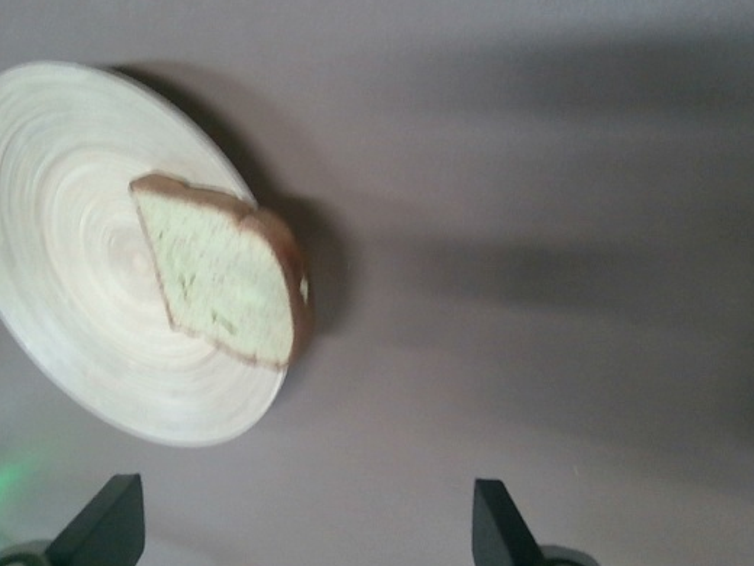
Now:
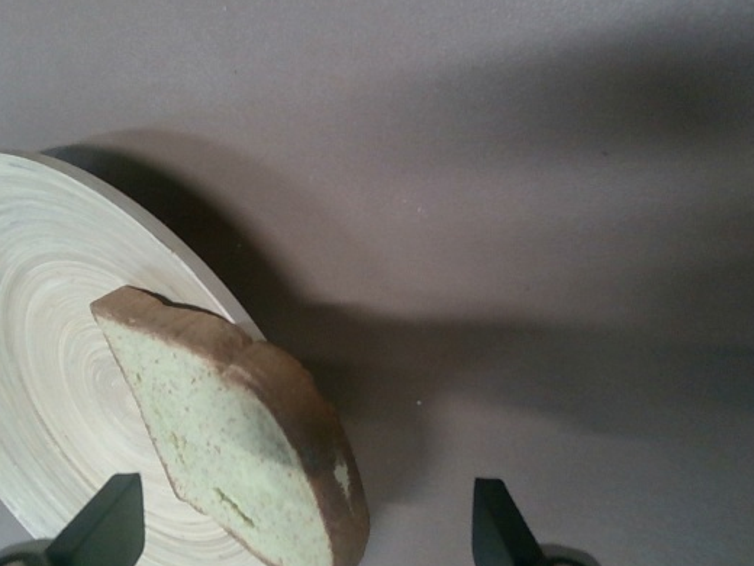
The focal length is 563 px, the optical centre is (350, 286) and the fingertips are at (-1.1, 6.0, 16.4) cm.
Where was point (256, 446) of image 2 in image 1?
[252, 272]
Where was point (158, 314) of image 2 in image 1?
[185, 190]
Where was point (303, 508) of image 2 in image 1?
[279, 308]
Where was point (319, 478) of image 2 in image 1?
[292, 288]
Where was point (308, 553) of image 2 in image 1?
[276, 339]
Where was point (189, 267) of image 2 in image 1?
[215, 160]
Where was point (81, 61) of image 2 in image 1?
[134, 5]
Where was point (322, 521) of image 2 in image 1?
[290, 314]
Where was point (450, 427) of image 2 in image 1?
[372, 287]
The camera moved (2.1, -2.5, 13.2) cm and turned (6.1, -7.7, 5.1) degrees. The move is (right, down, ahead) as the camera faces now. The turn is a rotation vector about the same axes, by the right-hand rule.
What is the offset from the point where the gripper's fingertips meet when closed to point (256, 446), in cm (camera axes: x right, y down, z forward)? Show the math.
In image 1: (252, 272)
Lens distortion: small
Corrected for the turn = (252, 272) rotated by (-6.1, 7.7, -5.1) degrees = (330, 337)
Disparity in y = 337 - 446 = -109 px
Pixels from centre = 337 - 286 = 51 px
Depth = (focal length * move down - pixels from centre * move ahead) / disparity = (563 * (-2.5) - 51 * 13.2) / (-109) = (-1407.5 - 673.2) / (-109) = -2080.7 / (-109) = 19.1 cm
Right of the camera = (x - centre x) * depth / focal length = (256 - 350) * 19.1 / 563 = -3.2 cm
Down from the camera = (y - centre y) * depth / focal length = (446 - 286) * 19.1 / 563 = 5.4 cm
Offset = (right, down, depth) - fingertips = (-3.2, 5.4, 19.1) - (-1.1, 6.0, 16.4) = (-2.1, -0.6, 2.7) cm
Is that point where the fingertips would close? no
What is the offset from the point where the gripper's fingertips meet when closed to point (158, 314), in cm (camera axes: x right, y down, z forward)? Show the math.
In image 1: (185, 190)
Lens distortion: small
Corrected for the turn = (185, 190) rotated by (-6.1, 7.7, -5.1) degrees = (261, 264)
Disparity in x = 261 - 158 = 103 px
Pixels from centre = 261 - 350 = -89 px
Depth = (focal length * move right - pixels from centre * move ahead) / disparity = (563 * 2.1 - (-89) * 13.2) / 103 = (1182.3 - (-1174.8)) / 103 = 2357.1 / 103 = 22.9 cm
Right of the camera = (x - centre x) * depth / focal length = (158 - 350) * 22.9 / 563 = -7.8 cm
Down from the camera = (y - centre y) * depth / focal length = (314 - 286) * 22.9 / 563 = 1.1 cm
Offset = (right, down, depth) - fingertips = (-7.8, 1.1, 22.9) - (-1.1, 6.0, 16.4) = (-6.7, -4.9, 6.5) cm
Is that point where the fingertips would close? no
